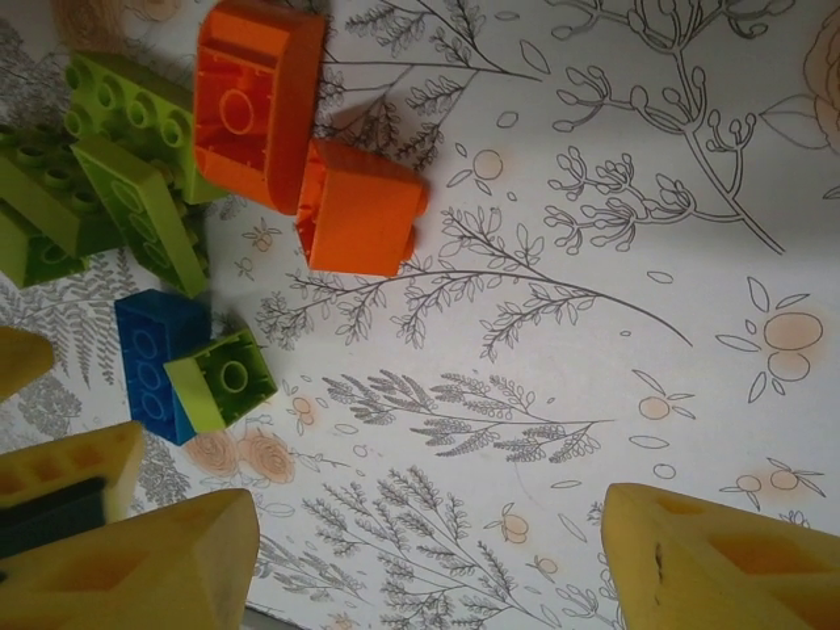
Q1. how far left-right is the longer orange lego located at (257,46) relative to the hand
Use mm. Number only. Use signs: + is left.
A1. 49

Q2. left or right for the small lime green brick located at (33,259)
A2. left

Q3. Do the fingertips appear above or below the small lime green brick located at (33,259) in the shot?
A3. below

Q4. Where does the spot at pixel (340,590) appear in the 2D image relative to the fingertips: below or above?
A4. below

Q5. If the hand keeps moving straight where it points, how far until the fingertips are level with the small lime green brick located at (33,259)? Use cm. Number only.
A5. 14.3

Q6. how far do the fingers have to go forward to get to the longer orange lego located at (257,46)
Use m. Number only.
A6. 0.099

